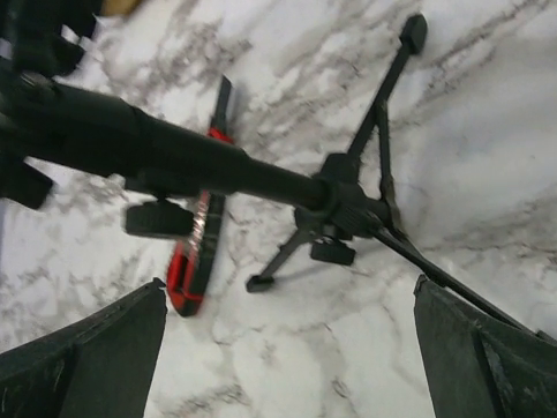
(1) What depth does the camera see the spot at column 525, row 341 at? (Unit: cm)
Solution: 8.9 cm
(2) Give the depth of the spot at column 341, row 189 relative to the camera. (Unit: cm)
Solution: 19.6 cm
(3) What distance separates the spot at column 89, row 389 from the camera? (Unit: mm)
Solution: 98 mm
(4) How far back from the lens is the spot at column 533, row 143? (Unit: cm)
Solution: 20.9 cm
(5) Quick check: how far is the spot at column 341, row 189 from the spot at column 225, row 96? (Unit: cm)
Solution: 19.1 cm
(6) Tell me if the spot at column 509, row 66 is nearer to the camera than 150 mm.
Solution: No
